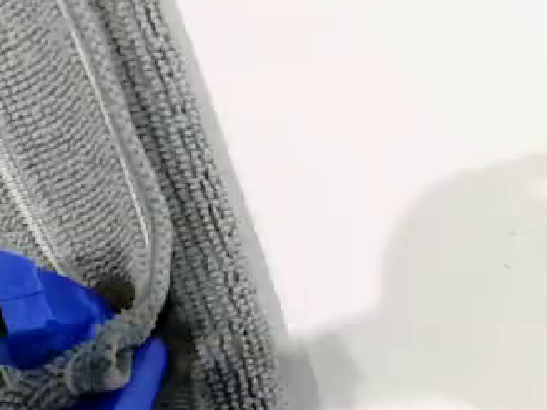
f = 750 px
How long would a straight line from pixel <83, 112> to pixel <502, 178> be, in cm? Format: JSON
Answer: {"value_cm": 7.6}
How far into the scene is pixel <216, 183>, counting from the camera, in cm? Format: JSON
Answer: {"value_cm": 14.1}
Let me check the distance from pixel <102, 2> to pixel <140, 317>. In cm, please. Format: JSON
Answer: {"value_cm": 5.7}
Tell me how far into the scene pixel <502, 178> sits, measured from the camera. In cm, please. Format: JSON
Answer: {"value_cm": 13.4}
Give me the depth of pixel <102, 2>. In cm, please. Format: JSON
Answer: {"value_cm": 13.7}
Can you measure pixel <250, 146> to pixel <216, 183>, in cm? Format: JSON
Answer: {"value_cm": 0.9}
